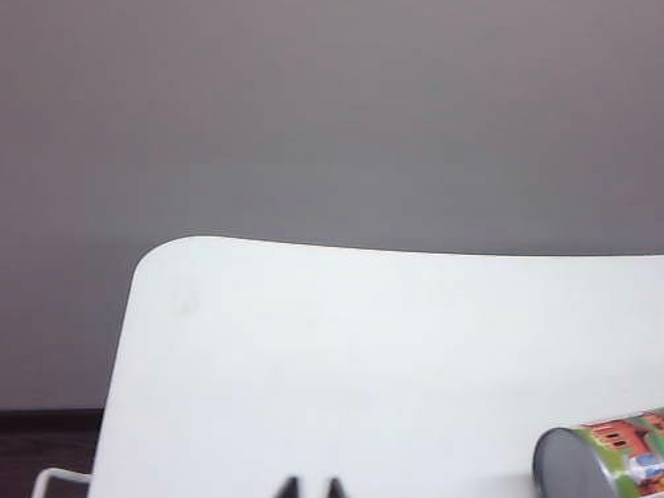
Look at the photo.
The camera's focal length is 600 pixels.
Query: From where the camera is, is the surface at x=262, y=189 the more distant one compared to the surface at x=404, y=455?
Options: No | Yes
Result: Yes
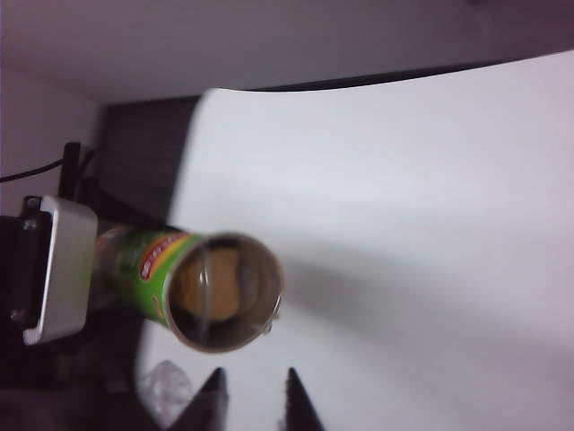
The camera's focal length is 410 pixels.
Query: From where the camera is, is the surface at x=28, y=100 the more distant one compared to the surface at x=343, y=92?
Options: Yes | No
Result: Yes
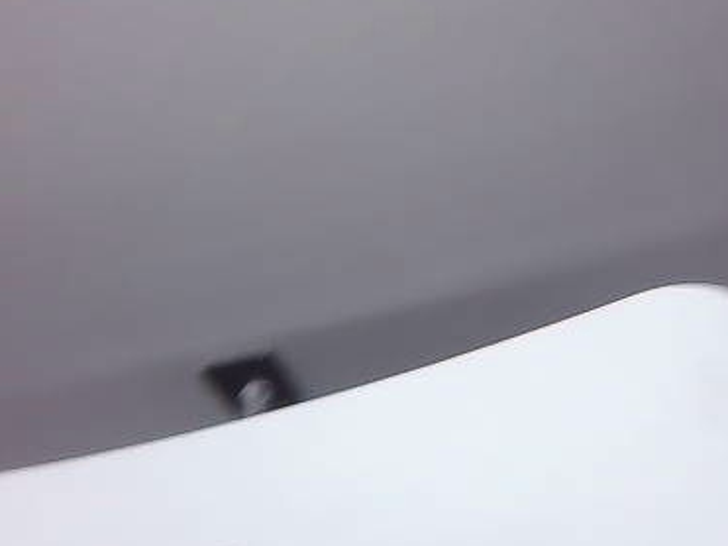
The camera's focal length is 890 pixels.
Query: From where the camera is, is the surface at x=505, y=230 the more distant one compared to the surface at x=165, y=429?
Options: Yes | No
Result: No
